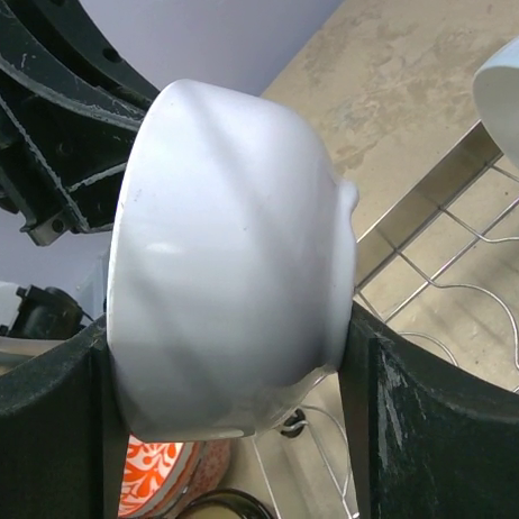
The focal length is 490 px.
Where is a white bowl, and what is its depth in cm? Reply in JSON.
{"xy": [233, 257], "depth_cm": 10.5}
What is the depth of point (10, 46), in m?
0.186
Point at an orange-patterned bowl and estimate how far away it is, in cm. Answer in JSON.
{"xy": [173, 471], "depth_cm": 33.4}
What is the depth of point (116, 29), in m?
0.678
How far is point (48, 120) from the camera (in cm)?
20.3
